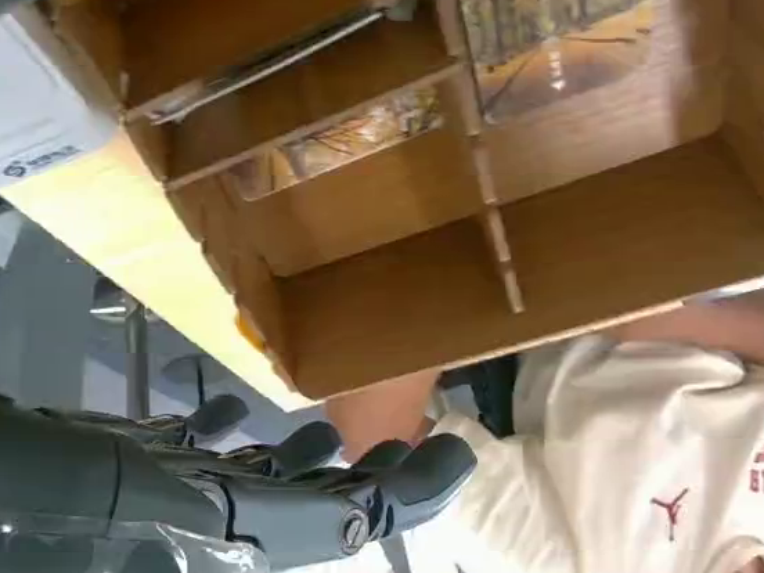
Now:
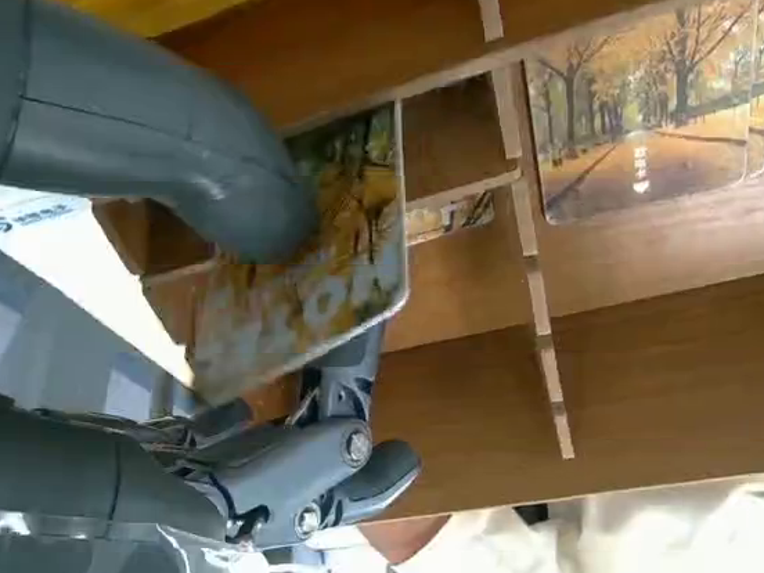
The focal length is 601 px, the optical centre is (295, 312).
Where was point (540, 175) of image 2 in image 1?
[477, 79]
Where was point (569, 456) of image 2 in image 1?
[520, 309]
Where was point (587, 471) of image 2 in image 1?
[537, 321]
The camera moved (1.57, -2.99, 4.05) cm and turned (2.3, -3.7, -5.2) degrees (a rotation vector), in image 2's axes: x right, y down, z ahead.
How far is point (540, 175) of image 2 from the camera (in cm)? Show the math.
Match in image 1: (477, 79)
Lens distortion: small
With the camera's turn undone = (477, 79) rotated by (-2.3, 3.7, 5.2) degrees = (537, 121)
Parallax in y = 121 − 175 = -54 px
Pixels from centre = 121 − 312 = -191 px
Depth = (focal length × move down − pixels from centre × move ahead) ÷ parallax = (601 × (-2.99) − (-191) × 4.05) ÷ (-54) = (-1796.99 − (-773.55)) ÷ (-54) = -1023.44 ÷ (-54) = 19.0 cm
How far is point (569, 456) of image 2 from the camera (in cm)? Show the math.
Match in image 1: (520, 309)
Lens distortion: small
With the camera's turn undone = (520, 309) rotated by (-2.3, 3.7, 5.2) degrees = (564, 356)
Parallax in y = 356 − 456 = -100 px
Pixels from centre = 356 − 312 = 44 px
Depth = (focal length × move down − pixels from centre × move ahead) ÷ parallax = (601 × (-2.99) − 44 × 4.05) ÷ (-100) = (-1796.99 − 178.2) ÷ (-100) = -1975.19 ÷ (-100) = 19.8 cm
